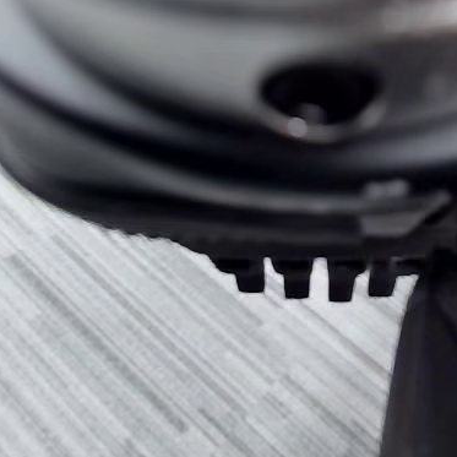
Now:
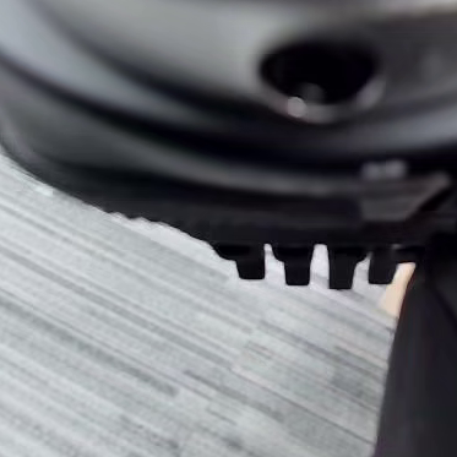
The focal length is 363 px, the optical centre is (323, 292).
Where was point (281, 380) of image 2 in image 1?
[291, 443]
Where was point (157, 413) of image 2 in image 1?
[162, 446]
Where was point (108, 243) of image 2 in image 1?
[163, 263]
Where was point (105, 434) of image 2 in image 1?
[107, 455]
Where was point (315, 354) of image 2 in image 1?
[331, 424]
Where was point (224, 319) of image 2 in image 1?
[251, 364]
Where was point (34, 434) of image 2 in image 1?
[40, 437]
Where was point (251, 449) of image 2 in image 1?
out of view
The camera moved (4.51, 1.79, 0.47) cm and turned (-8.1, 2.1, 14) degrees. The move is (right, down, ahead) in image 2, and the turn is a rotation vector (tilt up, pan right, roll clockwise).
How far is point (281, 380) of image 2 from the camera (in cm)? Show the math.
In image 1: (291, 443)
Lens distortion: small
Without the rotation = (291, 443) rotated by (8.1, -2.1, -14) degrees = (309, 391)
Disparity in x = 309 - 281 = 28 px
Pixels from centre = 309 - 323 = -14 px
Depth = (focal length × move right - pixels from centre × move ahead) / disparity = (363 × 4.51 - (-14) × 0.47) / 28 = (1637.13 - (-6.58)) / 28 = 1643.71 / 28 = 58.7 cm
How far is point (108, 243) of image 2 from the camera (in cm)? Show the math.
In image 1: (163, 263)
Lens distortion: small
Without the rotation = (163, 263) rotated by (8.1, -2.1, -14) degrees = (136, 253)
Disparity in x = 136 - 108 = 28 px
Pixels from centre = 136 - 323 = -187 px
Depth = (focal length × move right - pixels from centre × move ahead) / disparity = (363 × 4.51 - (-187) × 0.47) / 28 = (1637.13 - (-87.89)) / 28 = 1725.02 / 28 = 61.6 cm
